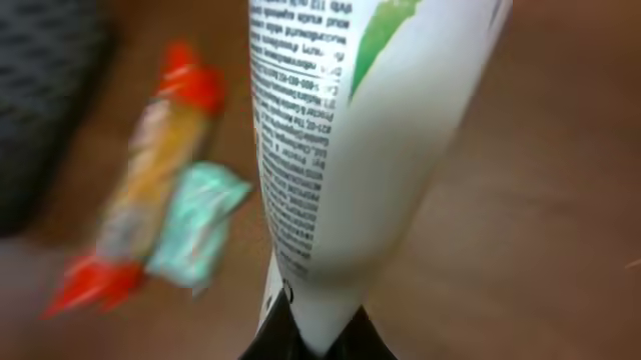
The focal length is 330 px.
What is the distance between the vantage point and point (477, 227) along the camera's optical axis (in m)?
0.320

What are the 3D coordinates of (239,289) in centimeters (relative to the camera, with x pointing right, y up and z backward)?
(-8.6, -12.3, -36.0)

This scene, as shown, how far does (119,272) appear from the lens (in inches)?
13.25

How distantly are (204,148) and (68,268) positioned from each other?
237 millimetres

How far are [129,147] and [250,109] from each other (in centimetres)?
17.6

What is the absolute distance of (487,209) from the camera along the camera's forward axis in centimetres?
32.1

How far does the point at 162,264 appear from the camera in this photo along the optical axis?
36.2 cm

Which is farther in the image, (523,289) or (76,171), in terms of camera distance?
(76,171)

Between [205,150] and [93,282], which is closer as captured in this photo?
[93,282]

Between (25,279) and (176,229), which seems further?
(25,279)

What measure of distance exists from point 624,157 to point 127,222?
0.495 m

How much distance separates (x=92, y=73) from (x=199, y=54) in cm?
13.7

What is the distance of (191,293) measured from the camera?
0.371 m

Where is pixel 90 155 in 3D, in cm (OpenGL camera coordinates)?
(-31.2, 3.2, -44.2)

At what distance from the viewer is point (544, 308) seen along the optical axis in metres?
0.295

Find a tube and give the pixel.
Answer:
[341, 150]

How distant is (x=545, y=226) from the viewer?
1.009 feet

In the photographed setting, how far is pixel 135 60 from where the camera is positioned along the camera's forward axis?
459 millimetres
